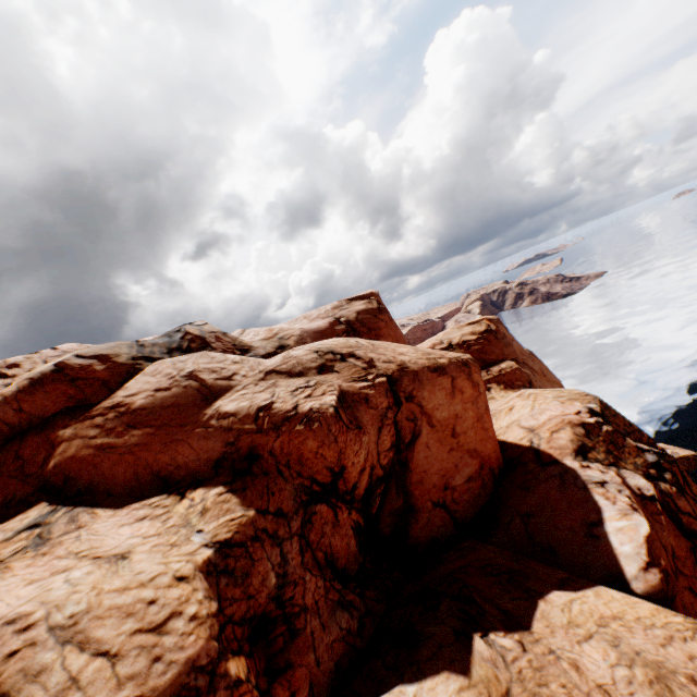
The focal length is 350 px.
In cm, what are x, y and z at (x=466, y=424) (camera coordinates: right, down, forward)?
(699, 448, 2061)

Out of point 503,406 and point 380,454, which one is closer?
point 380,454

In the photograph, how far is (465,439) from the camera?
20281mm

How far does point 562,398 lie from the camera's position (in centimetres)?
2458

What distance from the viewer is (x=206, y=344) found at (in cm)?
2109

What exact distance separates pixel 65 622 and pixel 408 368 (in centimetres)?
1646

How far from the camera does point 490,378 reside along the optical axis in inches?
1425

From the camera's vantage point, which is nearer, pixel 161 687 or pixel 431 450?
pixel 161 687

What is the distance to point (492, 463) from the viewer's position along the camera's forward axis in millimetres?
21031

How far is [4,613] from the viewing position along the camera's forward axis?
7.72 metres

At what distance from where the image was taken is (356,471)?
49.5 feet

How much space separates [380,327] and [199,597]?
21257 mm

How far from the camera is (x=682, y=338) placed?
5853cm

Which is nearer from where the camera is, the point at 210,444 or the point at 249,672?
the point at 249,672

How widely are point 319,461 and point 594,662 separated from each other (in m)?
10.5

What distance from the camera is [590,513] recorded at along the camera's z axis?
1661 centimetres

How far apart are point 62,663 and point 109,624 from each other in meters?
0.99

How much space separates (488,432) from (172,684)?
18687 mm

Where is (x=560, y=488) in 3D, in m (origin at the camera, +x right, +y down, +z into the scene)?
(11.36, 7.50, 18.69)

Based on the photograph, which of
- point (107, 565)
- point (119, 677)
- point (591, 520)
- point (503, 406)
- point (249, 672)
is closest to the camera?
point (119, 677)

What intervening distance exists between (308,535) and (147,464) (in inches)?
285

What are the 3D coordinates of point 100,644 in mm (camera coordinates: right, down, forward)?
(-5365, 6403, 7547)

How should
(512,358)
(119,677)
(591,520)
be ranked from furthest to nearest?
1. (512,358)
2. (591,520)
3. (119,677)
